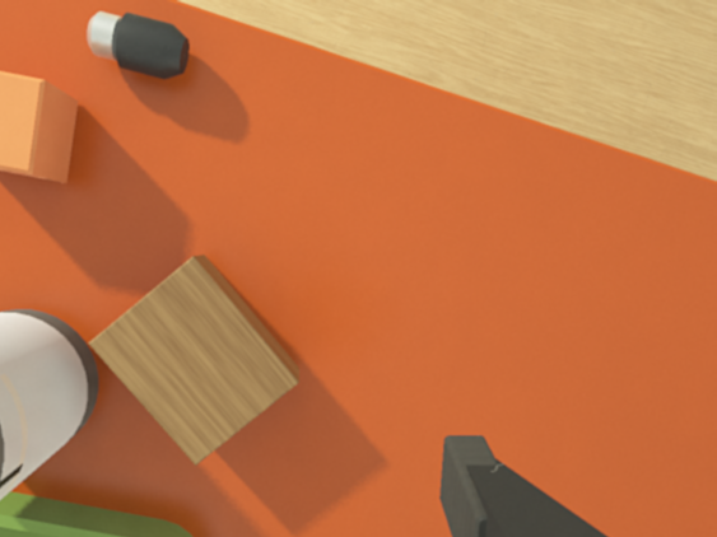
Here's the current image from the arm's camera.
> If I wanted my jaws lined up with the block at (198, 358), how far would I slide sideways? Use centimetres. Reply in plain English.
Lining my fingers up with the block at (198, 358) takes a sideways move of 2.6 cm to the left.
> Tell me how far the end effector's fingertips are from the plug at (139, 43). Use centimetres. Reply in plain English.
The straight-line distance between the gripper tips and the plug at (139, 43) is 18.9 cm.
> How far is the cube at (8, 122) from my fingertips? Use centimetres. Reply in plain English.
The Euclidean distance from the gripper fingertips to the cube at (8, 122) is 17.6 cm.
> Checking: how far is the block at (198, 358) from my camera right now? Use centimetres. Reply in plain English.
The block at (198, 358) sits 24.7 cm from the camera.
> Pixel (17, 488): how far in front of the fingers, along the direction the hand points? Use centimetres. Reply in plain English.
Moving straight along its axis, the tool tip reaches the level of pixel (17, 488) after 13.2 cm.
